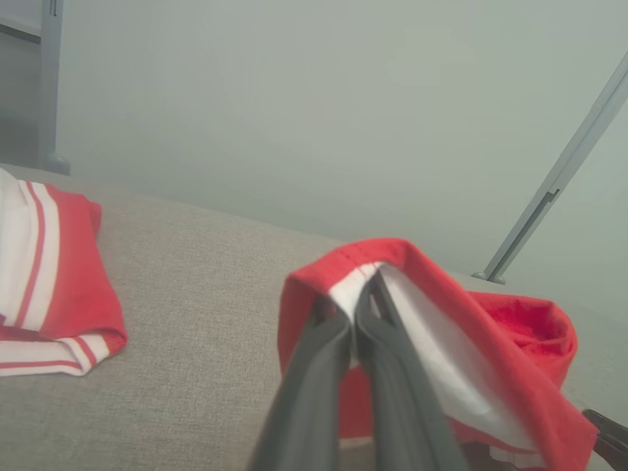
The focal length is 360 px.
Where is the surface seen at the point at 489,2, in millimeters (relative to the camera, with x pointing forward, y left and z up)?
(534, -285, 383)

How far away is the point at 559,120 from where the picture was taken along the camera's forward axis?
65.5 cm

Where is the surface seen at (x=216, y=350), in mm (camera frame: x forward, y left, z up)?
(252, 65, -77)

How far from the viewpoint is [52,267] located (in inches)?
9.28

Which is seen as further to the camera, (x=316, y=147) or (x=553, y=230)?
(x=553, y=230)

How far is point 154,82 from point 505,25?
58.4 cm

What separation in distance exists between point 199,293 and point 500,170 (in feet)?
2.141

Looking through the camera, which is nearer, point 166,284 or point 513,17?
point 166,284

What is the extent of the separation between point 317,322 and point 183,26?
0.577 m

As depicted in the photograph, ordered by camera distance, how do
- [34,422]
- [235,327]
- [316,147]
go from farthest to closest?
1. [316,147]
2. [235,327]
3. [34,422]

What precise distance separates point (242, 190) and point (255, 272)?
14.64 inches

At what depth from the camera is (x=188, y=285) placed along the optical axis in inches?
11.77

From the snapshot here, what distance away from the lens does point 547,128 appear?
66.3 centimetres

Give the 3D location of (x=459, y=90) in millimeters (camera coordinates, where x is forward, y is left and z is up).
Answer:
(609, -262, 263)

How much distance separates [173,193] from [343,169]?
0.313 metres

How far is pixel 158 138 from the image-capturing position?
2.037 feet

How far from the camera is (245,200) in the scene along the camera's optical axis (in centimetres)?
69.3

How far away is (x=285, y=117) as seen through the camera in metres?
0.612

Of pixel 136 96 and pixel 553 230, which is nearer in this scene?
pixel 136 96

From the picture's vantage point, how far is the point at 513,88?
615 millimetres

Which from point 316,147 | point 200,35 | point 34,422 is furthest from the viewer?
point 316,147

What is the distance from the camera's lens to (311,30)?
21.02 inches

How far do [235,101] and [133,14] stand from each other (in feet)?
0.583
